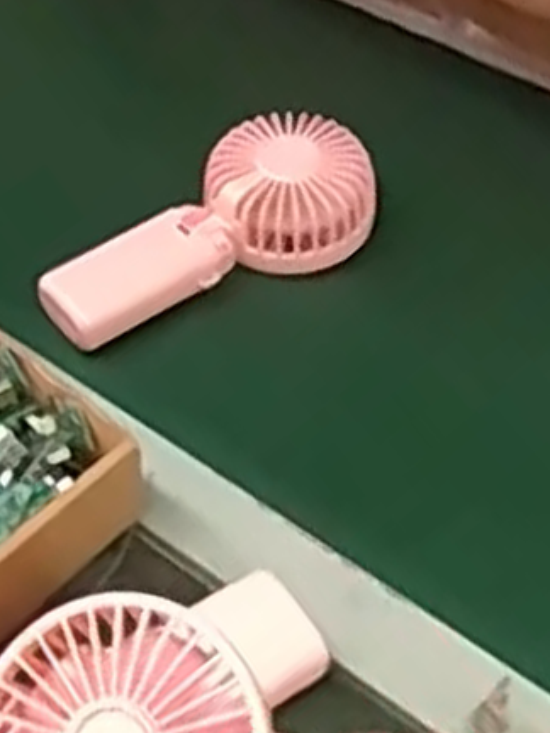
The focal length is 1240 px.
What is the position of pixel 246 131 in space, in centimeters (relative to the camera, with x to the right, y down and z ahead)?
(-1.5, -12.3, 64.3)

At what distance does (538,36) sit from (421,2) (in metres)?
0.085

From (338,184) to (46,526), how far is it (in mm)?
244

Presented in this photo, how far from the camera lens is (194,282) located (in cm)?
60.1

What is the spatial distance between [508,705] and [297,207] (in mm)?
252

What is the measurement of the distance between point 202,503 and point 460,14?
395 mm

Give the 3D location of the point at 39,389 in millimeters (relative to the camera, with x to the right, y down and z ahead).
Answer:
(-97, 9, 511)

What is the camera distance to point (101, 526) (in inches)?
19.45

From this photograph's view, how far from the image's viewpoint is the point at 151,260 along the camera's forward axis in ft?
1.964

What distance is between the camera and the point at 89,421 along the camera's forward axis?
0.504 metres

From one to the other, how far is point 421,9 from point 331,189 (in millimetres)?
228

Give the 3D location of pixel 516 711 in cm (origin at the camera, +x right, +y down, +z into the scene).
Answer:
(8.9, 12.7, 48.2)

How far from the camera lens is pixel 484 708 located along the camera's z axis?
486 millimetres

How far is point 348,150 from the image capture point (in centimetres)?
62.4

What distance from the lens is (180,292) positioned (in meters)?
0.599

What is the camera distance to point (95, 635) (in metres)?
0.389

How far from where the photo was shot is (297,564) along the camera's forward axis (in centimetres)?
52.2
